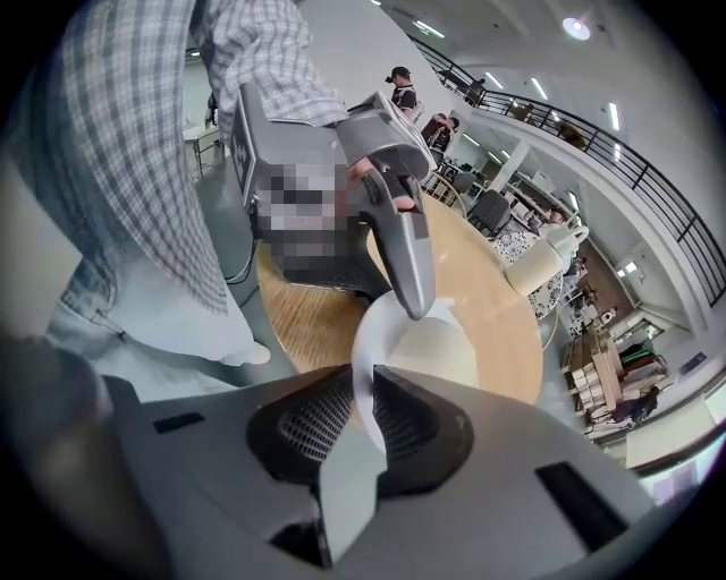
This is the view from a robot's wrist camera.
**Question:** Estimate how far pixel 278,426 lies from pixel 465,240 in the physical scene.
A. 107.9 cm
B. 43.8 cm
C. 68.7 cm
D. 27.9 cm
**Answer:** B

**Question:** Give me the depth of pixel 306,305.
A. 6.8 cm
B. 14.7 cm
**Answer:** B

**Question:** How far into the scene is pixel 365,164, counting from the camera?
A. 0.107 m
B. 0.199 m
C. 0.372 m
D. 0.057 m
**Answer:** A

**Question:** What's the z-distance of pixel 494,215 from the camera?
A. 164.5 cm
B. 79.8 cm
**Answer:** A

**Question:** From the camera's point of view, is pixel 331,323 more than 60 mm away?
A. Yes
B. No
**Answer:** A

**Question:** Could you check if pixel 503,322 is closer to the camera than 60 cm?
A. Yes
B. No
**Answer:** A

